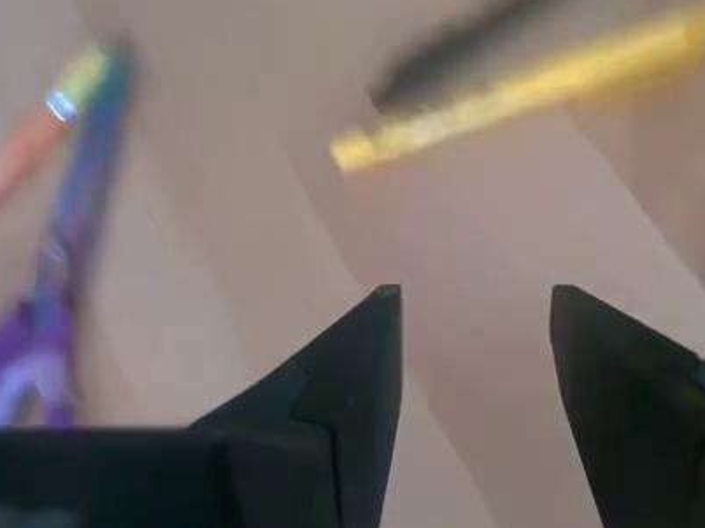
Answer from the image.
Input: If the gripper slid straight sideways into the purple scissors seen at (16, 367), which side of the purple scissors seen at (16, 367), as the camera sees it, would not take the hit, right or left?
Output: Left.
Input: Sorting detections by x descending, would the purple scissors seen at (16, 367) come before or after an object sitting exactly at the image centre?
Output: After.
